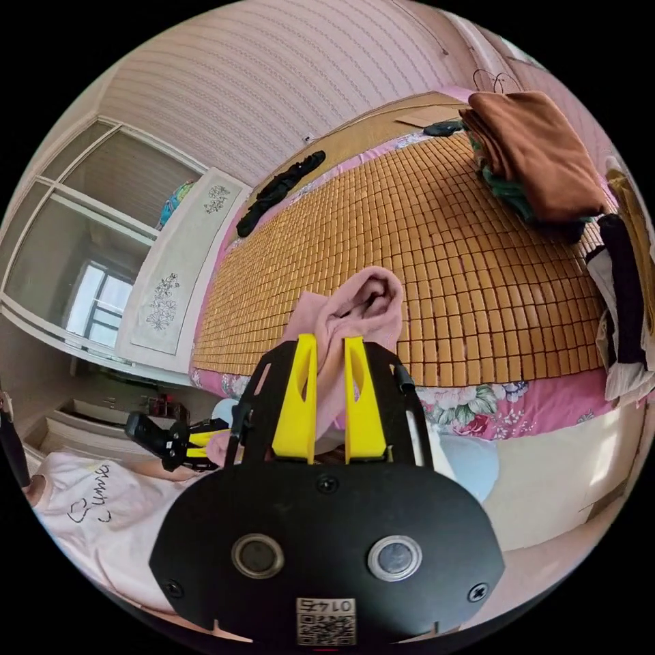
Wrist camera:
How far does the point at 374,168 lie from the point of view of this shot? 53.0 cm
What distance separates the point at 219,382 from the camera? 73.5 cm
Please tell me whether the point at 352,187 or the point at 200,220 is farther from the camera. The point at 200,220
